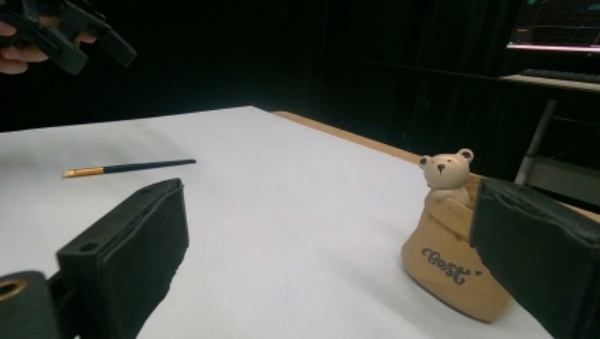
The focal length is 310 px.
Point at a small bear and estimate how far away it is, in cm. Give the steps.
Pixel: (446, 170)
Edge pixels: (442, 197), (447, 154)
Size in the image = √((447 - 442)² + (197 - 154)²) = 43 px
Physical size ≈ 2.9 cm
Distance from the camera = focal length · physical size / size in the image = 310 · 2.9 / 43 = 20.9 cm
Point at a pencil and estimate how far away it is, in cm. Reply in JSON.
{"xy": [91, 171], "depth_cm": 36.4}
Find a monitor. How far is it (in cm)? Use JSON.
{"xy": [556, 24], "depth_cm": 130.3}
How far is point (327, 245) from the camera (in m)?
0.274
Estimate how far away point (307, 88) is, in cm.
159.7
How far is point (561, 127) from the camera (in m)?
1.503
